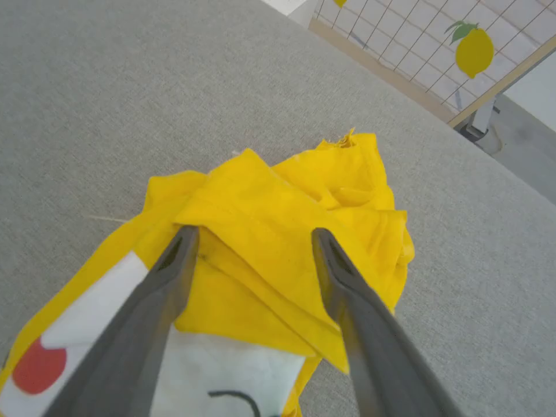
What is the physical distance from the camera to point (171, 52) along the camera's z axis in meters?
0.233

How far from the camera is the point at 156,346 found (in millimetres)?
68

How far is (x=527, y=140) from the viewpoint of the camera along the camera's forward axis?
0.898 m

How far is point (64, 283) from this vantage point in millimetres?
154

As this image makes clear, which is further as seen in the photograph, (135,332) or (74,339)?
(74,339)

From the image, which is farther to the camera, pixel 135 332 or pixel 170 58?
pixel 170 58

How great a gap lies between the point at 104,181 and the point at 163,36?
0.480 feet

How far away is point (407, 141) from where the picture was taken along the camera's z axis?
0.274 metres

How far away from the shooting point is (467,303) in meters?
0.222

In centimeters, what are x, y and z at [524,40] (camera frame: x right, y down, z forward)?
(48.1, -32.8, 58.5)

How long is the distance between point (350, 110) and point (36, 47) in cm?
26.8

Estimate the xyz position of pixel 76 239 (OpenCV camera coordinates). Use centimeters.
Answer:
(-12.4, 1.9, 16.3)

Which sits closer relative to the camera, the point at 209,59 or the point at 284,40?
the point at 209,59

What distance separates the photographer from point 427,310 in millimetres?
210

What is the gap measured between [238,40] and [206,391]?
276 millimetres

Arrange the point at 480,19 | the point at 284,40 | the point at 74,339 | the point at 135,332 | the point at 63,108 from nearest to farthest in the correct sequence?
the point at 135,332, the point at 74,339, the point at 63,108, the point at 284,40, the point at 480,19

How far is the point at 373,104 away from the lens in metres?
0.283

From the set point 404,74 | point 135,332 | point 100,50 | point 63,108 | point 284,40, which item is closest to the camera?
point 135,332

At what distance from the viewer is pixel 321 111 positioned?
0.837 ft

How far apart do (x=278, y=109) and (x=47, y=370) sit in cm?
22.2

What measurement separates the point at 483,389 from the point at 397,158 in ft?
0.582

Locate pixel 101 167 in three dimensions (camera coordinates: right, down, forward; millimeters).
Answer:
(-119, -28, 181)

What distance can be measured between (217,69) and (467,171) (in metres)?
0.248
